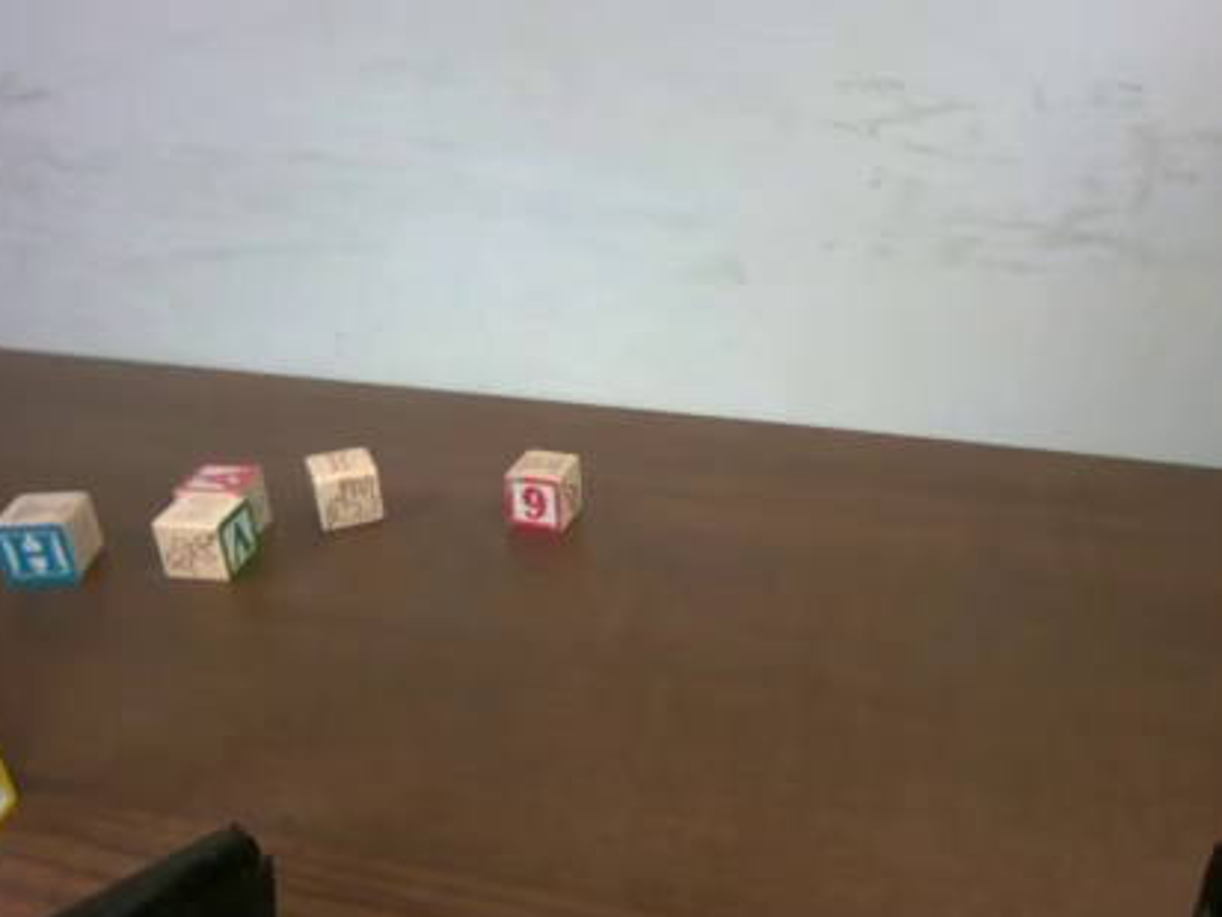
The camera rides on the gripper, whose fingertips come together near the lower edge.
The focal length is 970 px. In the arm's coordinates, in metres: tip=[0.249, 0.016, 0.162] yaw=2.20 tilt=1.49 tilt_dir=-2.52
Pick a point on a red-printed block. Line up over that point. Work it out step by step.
Red-printed block: pixel (544, 488)
Spot straight below the gripper: below the picture
Error right in the picture ≈ -0.091 m
Error up in the picture ≈ 0.369 m
Picture right, in the arm's axes = (cos(yaw), sin(yaw)) = (cos(2.20), sin(2.20)) = (-0.589, 0.808)
Picture up, in the arm's axes = (-sin(yaw), cos(yaw)) = (-0.808, -0.589)
Move = error right · picture right + error up · picture up = -0.091 · (-0.589, 0.808) + 0.369 · (-0.808, -0.589) = (-0.245, -0.291) m
New position = tip + move = (0.249, 0.016) + (-0.245, -0.291) = (0.004, -0.275) m
Distance to move = √((-0.245)² + (-0.291)²) = 0.380 m
Lined up before the move (within 0.02 m)? 0.380 ≥ 0.02, so no
